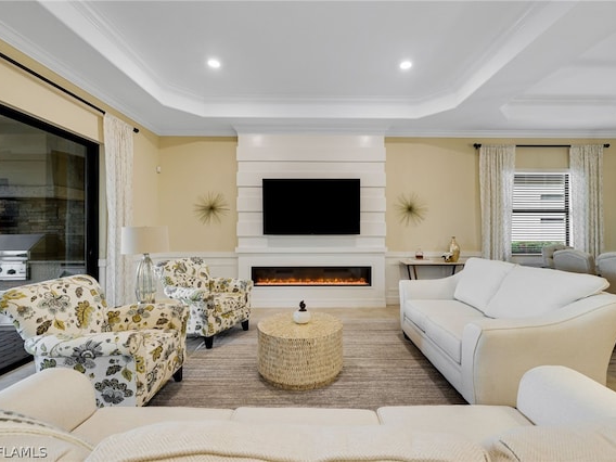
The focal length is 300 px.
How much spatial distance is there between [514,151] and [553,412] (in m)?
4.85

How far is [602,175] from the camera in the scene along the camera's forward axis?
4735mm

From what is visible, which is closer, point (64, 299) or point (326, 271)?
point (64, 299)

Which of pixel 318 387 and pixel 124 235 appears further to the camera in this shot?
pixel 124 235

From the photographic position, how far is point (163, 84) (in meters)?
3.80

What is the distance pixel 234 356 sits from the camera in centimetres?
285

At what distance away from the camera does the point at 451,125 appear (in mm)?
4545

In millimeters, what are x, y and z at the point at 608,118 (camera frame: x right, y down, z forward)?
(4440, -1655, 4348)

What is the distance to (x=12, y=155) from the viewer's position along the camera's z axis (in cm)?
275

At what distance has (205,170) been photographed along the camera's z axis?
487 cm

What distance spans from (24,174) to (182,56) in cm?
187

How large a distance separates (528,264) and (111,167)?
6110mm

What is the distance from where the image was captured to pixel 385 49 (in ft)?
9.92

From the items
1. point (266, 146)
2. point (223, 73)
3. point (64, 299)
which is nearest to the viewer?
point (64, 299)

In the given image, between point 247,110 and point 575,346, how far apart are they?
4.20m

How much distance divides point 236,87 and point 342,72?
136cm

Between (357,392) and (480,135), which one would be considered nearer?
(357,392)

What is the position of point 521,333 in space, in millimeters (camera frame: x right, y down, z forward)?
(1241, 595, 1731)

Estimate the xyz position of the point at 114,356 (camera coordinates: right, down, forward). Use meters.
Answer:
(-1.08, 0.70, 1.73)

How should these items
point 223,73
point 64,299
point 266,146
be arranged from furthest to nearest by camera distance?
point 266,146
point 223,73
point 64,299

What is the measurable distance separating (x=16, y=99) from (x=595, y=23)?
4650mm

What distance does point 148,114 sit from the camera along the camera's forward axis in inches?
165

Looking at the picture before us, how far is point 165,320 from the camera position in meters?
2.35
